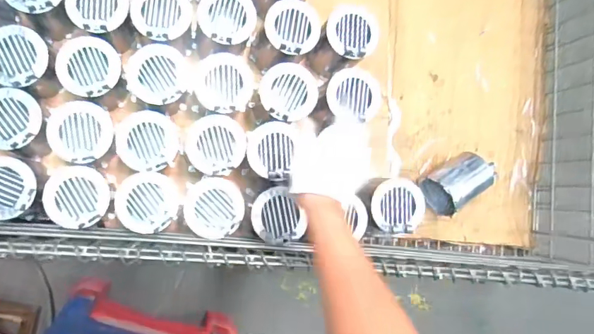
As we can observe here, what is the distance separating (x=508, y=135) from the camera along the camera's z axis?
1.05m

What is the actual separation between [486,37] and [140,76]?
2.534 ft

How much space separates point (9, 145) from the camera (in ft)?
1.98

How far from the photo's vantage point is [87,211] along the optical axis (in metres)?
0.63

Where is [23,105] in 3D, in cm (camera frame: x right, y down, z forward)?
(-38.5, -8.6, 61.4)

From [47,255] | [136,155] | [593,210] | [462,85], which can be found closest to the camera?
[47,255]

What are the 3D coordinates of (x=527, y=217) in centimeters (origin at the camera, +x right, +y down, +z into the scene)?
(50.0, 10.9, 106.0)

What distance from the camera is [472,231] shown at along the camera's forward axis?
1035 millimetres

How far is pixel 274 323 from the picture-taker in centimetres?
101.5

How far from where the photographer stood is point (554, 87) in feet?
3.38

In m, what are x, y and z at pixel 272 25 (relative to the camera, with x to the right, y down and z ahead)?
(-0.038, -0.215, 0.697)

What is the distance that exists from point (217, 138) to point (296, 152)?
120 millimetres

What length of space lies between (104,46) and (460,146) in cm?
74.2

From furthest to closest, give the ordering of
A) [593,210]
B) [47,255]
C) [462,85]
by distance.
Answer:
[462,85] → [593,210] → [47,255]

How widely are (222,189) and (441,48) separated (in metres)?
0.62

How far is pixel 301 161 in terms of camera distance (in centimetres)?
69.9

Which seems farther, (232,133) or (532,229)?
(532,229)

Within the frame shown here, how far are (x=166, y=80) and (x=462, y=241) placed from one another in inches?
27.59

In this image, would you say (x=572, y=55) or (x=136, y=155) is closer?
(x=136, y=155)

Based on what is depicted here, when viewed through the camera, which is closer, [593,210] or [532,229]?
[593,210]

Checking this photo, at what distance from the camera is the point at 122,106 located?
29.66 inches

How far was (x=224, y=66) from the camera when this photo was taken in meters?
0.68

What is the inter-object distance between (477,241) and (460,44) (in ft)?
1.41
